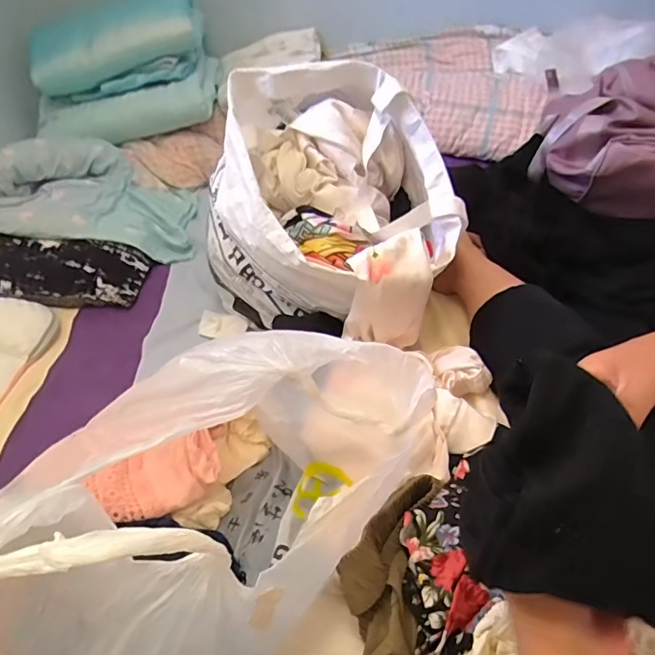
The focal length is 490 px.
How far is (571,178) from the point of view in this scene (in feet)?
2.600

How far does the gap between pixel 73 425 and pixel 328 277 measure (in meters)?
0.462

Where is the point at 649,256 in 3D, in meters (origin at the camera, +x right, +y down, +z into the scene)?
(0.515, -0.111, 0.740)

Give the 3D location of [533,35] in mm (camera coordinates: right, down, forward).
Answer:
(487, -670, 1179)

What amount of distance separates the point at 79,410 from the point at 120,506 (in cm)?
31.0

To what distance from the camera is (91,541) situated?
20.6 cm

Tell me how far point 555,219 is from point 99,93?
1.036m

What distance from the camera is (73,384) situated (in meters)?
0.846

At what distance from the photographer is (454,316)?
79.7 centimetres

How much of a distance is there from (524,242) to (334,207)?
32.0 cm

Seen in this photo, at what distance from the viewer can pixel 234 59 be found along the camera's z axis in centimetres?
134.5

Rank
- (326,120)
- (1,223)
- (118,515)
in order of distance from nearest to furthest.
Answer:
(118,515) → (326,120) → (1,223)

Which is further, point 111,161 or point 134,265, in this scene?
point 111,161

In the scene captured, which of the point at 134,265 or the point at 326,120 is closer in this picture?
the point at 326,120

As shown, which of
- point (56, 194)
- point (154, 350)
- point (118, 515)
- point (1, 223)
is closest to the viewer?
point (118, 515)

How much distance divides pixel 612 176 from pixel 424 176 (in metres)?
0.294

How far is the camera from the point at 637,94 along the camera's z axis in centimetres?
74.1

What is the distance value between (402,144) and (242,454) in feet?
1.742

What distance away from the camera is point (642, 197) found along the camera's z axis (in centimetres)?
74.6

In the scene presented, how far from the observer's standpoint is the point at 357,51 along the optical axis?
1.303 meters

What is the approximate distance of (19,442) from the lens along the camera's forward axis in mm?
764

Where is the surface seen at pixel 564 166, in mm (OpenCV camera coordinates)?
(396, -263, 805)

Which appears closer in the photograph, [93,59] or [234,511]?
[234,511]
